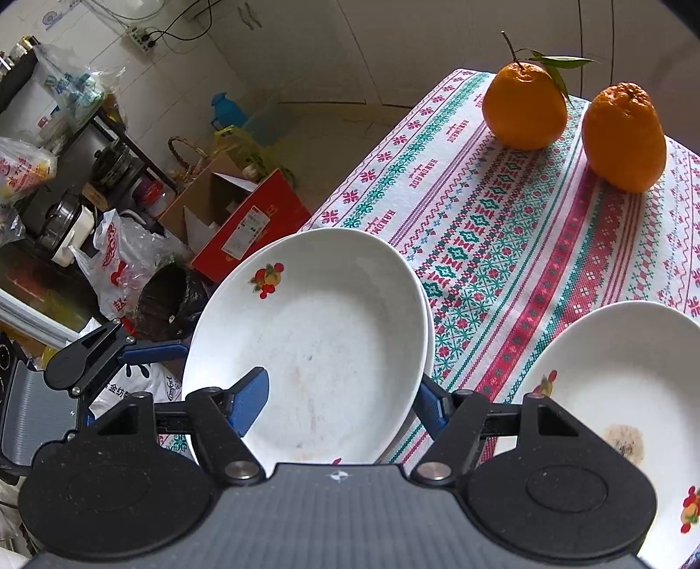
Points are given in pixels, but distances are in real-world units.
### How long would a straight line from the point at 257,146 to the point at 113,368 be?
108.0 cm

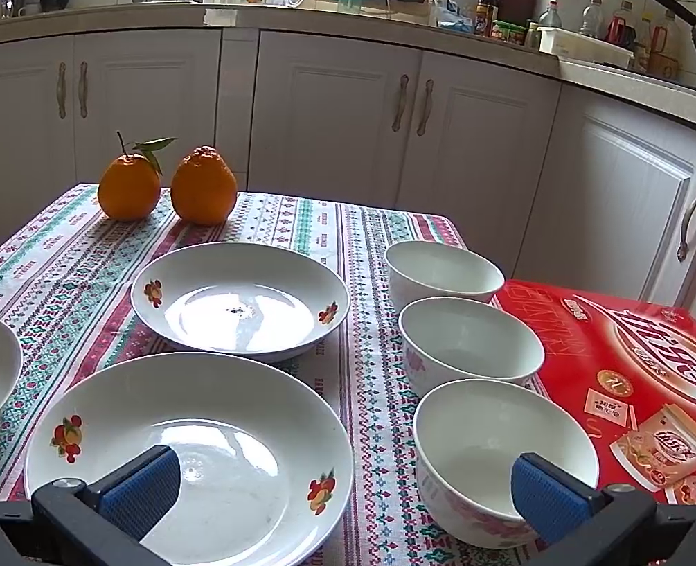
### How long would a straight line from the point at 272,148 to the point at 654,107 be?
85.9 cm

